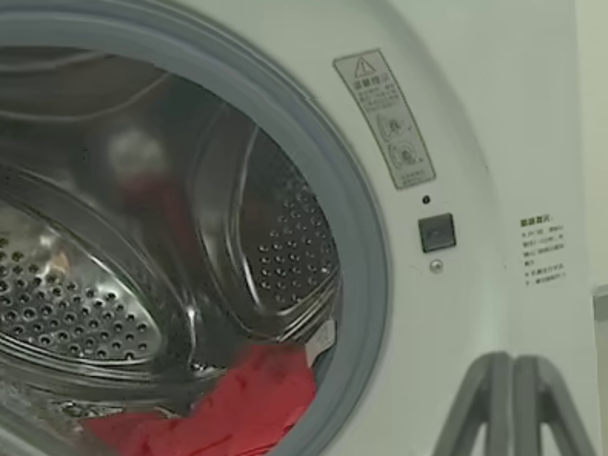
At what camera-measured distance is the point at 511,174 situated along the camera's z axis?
41.8 cm

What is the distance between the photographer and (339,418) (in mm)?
472

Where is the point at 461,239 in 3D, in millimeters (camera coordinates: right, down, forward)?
(94, 6, 445)

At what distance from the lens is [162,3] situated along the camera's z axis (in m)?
0.386

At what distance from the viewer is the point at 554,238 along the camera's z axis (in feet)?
1.422

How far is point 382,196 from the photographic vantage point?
0.435 m

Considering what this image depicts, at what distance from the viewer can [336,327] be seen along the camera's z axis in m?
0.472

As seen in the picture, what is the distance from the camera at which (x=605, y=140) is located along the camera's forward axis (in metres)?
1.021

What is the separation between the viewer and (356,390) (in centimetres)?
46.9

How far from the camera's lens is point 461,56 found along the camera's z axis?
1.297ft

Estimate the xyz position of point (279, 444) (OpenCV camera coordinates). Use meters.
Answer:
(-0.013, 0.132, 0.472)

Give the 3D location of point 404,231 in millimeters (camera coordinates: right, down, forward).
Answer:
(60, 2, 443)

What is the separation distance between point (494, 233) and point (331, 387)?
0.137 metres
